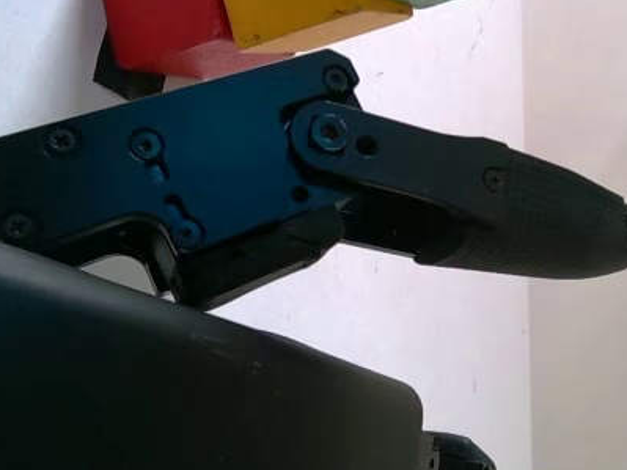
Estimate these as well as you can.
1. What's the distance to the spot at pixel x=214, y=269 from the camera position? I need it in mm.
about 88 millimeters
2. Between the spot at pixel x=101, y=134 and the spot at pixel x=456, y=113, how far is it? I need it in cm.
about 49.3 centimeters
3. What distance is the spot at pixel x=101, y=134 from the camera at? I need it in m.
about 0.085 meters
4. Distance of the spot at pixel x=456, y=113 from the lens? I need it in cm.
about 54.3 centimeters
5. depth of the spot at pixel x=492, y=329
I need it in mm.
about 556 millimeters
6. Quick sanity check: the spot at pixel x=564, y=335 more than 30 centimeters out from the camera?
yes
